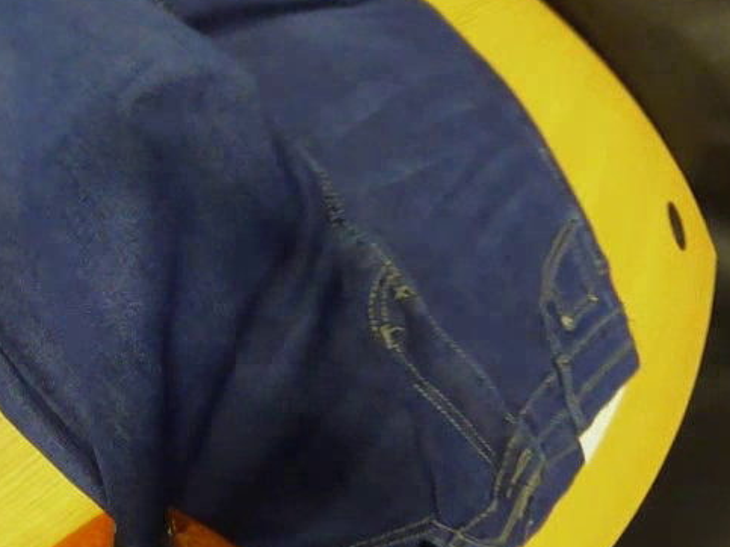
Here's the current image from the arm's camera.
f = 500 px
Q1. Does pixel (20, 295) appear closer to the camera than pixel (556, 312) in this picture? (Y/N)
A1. Y

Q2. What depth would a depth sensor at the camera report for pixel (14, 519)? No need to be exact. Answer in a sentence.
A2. The camera is 130 millimeters from pixel (14, 519).

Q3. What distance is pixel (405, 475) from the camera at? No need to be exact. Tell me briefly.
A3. Looks like 202 millimeters.

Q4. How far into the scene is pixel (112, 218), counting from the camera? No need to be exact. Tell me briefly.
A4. 152 millimeters.

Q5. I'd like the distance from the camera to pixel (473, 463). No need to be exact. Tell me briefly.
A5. 223 millimeters from the camera.

